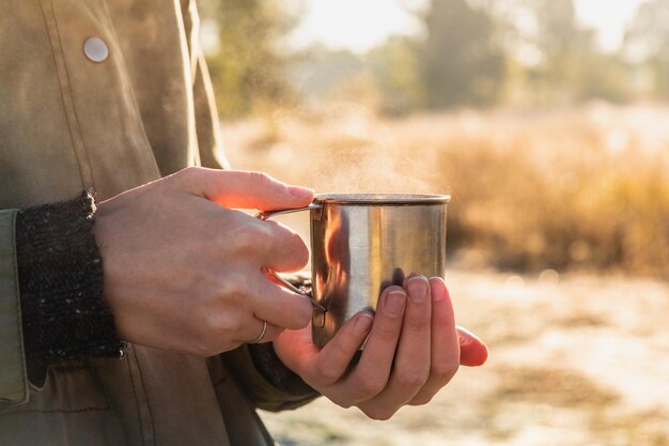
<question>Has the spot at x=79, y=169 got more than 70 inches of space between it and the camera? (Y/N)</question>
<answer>N.</answer>
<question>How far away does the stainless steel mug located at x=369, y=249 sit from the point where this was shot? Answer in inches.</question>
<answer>About 28.2 inches.</answer>
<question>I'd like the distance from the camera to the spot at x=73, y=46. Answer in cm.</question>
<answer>About 73.5 centimeters.</answer>
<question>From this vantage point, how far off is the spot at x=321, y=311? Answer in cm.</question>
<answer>About 74.4 centimeters.</answer>
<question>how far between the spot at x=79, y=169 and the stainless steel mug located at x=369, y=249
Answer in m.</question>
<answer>About 0.173 meters.</answer>
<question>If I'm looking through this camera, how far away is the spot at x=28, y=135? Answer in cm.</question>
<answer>About 71.9 centimeters.</answer>
